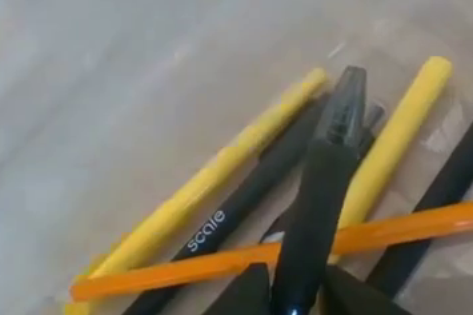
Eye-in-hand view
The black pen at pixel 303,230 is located 0.7 in from the end effector's fingertips.
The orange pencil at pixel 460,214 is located 2.0 in from the end effector's fingertips.
